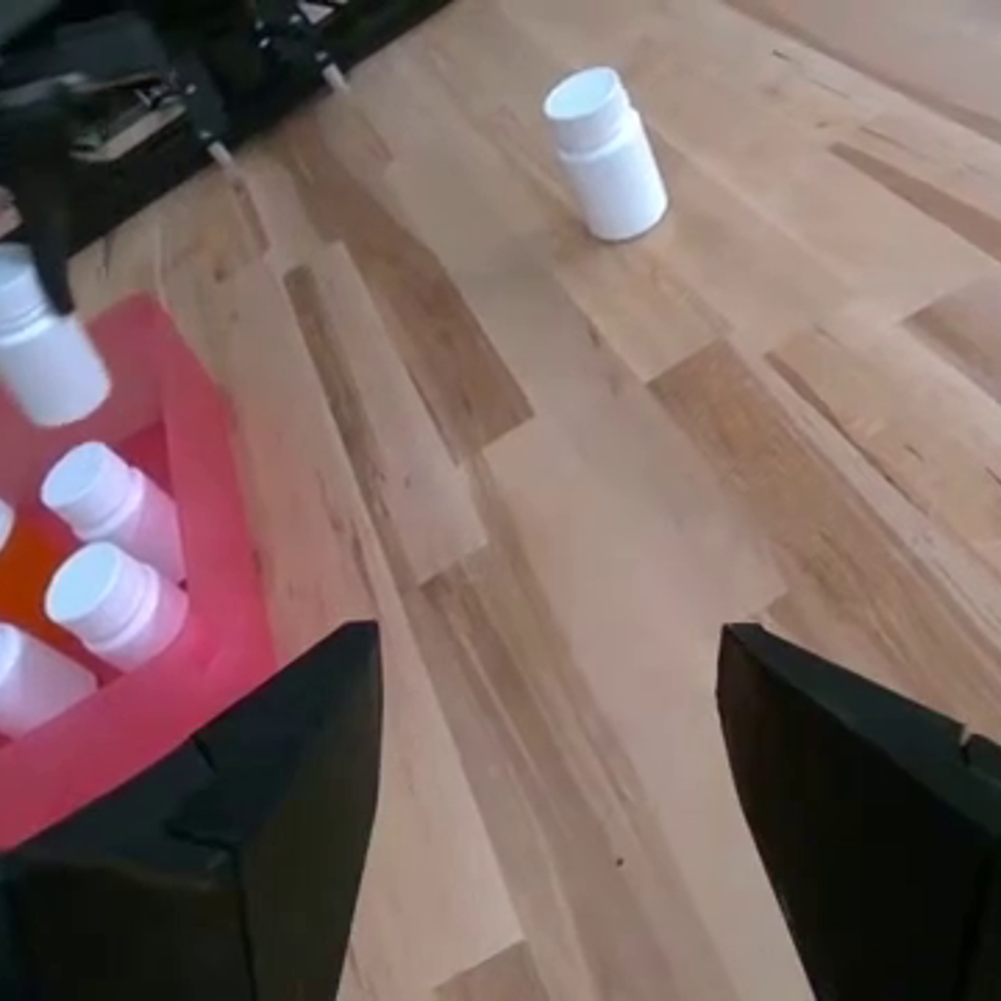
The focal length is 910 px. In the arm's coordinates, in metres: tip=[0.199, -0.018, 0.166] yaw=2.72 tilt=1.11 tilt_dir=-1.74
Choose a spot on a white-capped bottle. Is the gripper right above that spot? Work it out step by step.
White-capped bottle: pixel (118, 601)
Where the gripper would land: (829, 972)
Gap right in the image: about -0.216 m
Gap up in the image: about 0.135 m
Image right, in the arm's axes = (cos(yaw), sin(yaw)) = (cos(2.72), sin(2.72)) = (-0.912, 0.409)
Image up, in the arm's axes = (-sin(yaw), cos(yaw)) = (-0.409, -0.912)
Move = gap right * image right + gap up * image up = -0.216 * (-0.912, 0.409) + 0.135 * (-0.409, -0.912) = (0.142, -0.211) m
New position = tip + move = (0.199, -0.018) + (0.142, -0.211) = (0.341, -0.229) m
Distance to move = sqrt(0.142^2 + (-0.211)^2) = 0.254 m
Lined up (within 0.02 m)? 0.254 >= 0.02, so no
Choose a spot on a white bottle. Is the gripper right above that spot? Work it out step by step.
White bottle: pixel (37, 346)
Where the gripper would land: (829, 972)
Gap right in the image: about -0.238 m
Gap up in the image: about 0.232 m
Image right, in the arm's axes = (cos(yaw), sin(yaw)) = (cos(2.72), sin(2.72)) = (-0.912, 0.409)
Image up, in the arm's axes = (-sin(yaw), cos(yaw)) = (-0.409, -0.912)
Move = gap right * image right + gap up * image up = -0.238 * (-0.912, 0.409) + 0.232 * (-0.409, -0.912) = (0.122, -0.309) m
New position = tip + move = (0.199, -0.018) + (0.122, -0.309) = (0.321, -0.327) m
Distance to move = sqrt(0.122^2 + (-0.309)^2) = 0.332 m
Lined up (within 0.02 m)? 0.332 >= 0.02, so no
